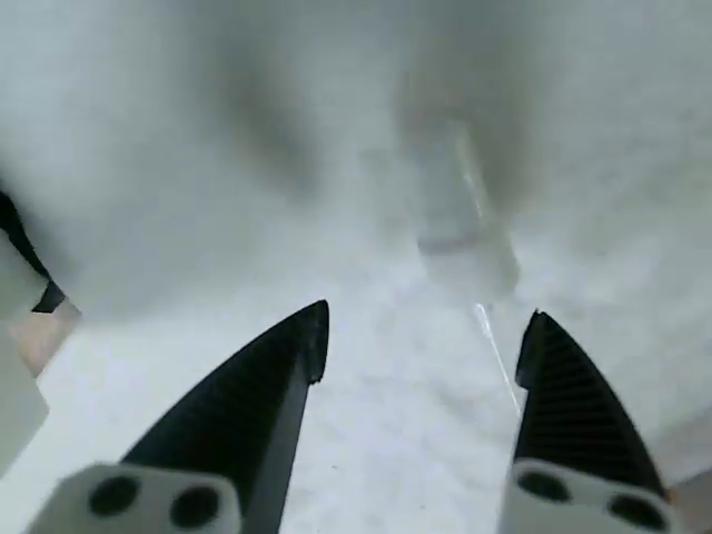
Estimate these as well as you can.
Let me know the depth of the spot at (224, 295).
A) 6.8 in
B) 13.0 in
A
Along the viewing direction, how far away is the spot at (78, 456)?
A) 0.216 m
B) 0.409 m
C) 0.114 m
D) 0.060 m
A
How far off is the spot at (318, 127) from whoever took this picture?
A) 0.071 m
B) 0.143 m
B
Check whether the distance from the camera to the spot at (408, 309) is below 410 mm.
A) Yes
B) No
A
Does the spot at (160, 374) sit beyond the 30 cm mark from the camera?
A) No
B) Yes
A
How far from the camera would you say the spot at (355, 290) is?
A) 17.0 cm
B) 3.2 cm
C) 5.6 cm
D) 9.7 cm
A
